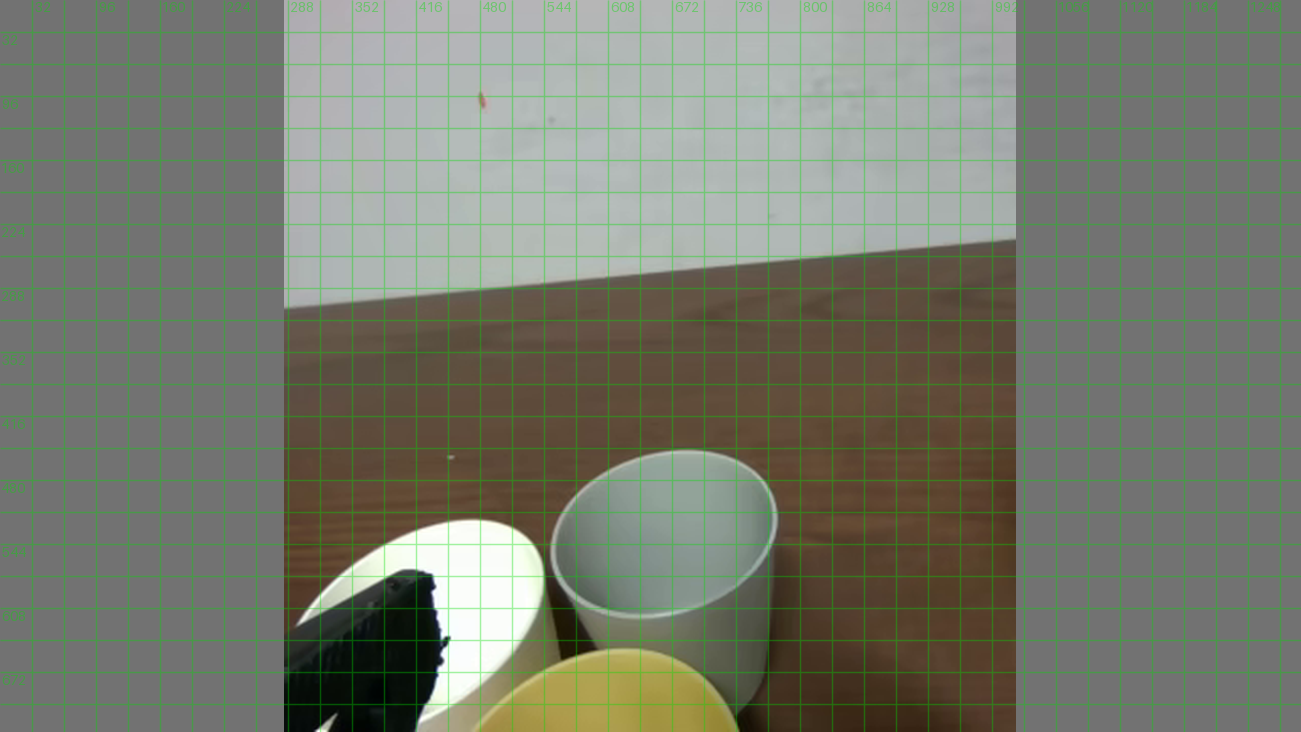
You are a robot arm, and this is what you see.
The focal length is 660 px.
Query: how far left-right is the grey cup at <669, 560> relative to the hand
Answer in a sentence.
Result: With respect to the gripper tips, the lateral displacement of the grey cup at <669, 560> is 0.029 m left.
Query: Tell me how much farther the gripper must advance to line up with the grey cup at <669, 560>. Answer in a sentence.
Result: The along-axis distance from the fingertips to the grey cup at <669, 560> works out to 0.138 m.
